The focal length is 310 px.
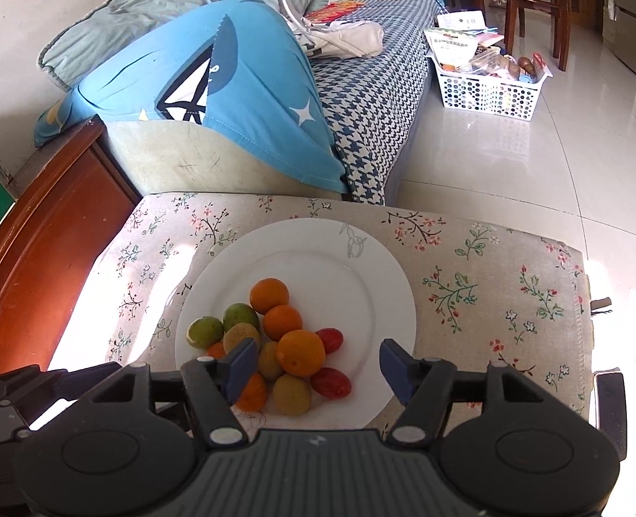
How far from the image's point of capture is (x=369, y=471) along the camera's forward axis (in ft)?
0.146

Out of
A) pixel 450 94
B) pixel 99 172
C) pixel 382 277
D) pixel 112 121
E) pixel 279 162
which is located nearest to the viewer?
pixel 382 277

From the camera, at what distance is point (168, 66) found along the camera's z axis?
0.229 meters

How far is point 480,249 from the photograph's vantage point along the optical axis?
0.244 metres

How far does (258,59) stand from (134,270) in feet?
0.934

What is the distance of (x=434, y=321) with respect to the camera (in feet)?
0.732

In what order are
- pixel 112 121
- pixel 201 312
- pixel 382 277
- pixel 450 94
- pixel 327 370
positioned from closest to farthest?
pixel 327 370, pixel 382 277, pixel 201 312, pixel 112 121, pixel 450 94

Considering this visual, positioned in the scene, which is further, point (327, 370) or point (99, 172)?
point (99, 172)

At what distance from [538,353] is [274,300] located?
21.2 centimetres

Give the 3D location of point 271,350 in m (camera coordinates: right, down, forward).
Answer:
(-0.033, 0.066, 0.212)

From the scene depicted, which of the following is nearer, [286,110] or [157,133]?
[286,110]

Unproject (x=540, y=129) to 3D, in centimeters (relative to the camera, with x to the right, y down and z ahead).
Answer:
(77.8, -46.2, 81.2)

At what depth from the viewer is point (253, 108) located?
24.8 cm

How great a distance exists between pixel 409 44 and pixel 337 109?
1.705 ft

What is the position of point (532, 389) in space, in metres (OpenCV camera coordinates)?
(0.059, 0.035, 0.064)

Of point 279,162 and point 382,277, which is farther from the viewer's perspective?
point 279,162

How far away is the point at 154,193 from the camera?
16.76 inches

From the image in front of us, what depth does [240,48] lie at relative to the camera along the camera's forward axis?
205 millimetres

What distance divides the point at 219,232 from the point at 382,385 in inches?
9.30

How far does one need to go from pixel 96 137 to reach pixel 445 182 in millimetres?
795

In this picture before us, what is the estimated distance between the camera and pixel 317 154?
29.3cm

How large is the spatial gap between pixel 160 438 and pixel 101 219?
447mm

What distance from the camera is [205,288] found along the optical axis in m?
0.280
